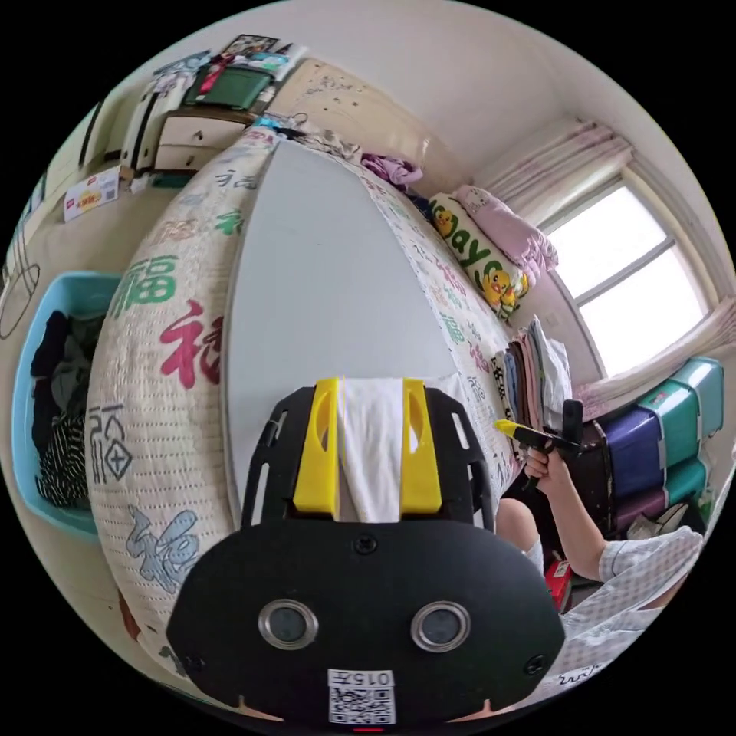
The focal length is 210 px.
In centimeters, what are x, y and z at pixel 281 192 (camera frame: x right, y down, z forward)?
(-19.9, -40.4, 34.7)

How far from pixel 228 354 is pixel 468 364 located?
1.776 ft

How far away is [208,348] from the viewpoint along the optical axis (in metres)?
0.177

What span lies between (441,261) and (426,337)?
66.7cm

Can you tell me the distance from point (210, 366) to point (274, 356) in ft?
0.217

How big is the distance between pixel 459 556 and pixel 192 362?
23.5 centimetres

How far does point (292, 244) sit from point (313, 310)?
0.138 meters

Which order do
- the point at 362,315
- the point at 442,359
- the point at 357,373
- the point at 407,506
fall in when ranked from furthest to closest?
the point at 442,359, the point at 362,315, the point at 357,373, the point at 407,506

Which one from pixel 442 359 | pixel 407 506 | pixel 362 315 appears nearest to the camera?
pixel 407 506

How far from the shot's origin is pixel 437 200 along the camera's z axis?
123.1 centimetres

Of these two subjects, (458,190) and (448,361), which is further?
(458,190)

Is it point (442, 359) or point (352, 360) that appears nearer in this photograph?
point (352, 360)

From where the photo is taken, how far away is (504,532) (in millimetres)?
342

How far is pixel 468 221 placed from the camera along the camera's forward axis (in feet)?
3.588

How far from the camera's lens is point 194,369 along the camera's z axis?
0.526 ft

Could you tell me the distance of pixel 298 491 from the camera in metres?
0.064

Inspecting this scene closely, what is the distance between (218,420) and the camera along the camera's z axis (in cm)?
15.8

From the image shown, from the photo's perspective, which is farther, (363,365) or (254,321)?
(363,365)

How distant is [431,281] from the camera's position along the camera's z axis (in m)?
0.642

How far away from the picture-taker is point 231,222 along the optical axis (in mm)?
254

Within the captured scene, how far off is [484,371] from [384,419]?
50.3 centimetres

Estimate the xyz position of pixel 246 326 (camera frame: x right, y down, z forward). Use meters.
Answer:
(-0.130, -0.050, 0.198)

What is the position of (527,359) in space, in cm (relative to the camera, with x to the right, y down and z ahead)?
(52.9, -5.1, 61.6)
